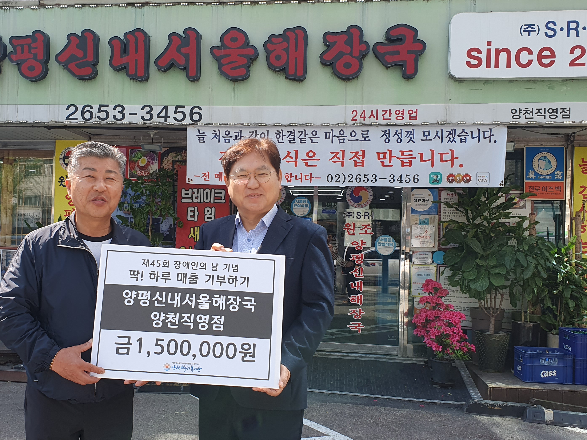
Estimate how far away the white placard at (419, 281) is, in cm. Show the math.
Endpoints: (420, 265), (420, 296)
Real size ≈ 35.2 cm
Size in pixels = 296 − 265 = 31 px
Focal length ≈ 640 px
Distance from the camera = focal length × real size / size in pixels = 640 × 35.2 / 31 = 726.7 cm
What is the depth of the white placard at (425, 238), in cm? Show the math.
Endpoints: (411, 237), (436, 237)
Real size ≈ 28.0 cm
Size in pixels = 436 − 411 = 25 px
Distance from the camera = focal length × real size / size in pixels = 640 × 28.0 / 25 = 716.8 cm
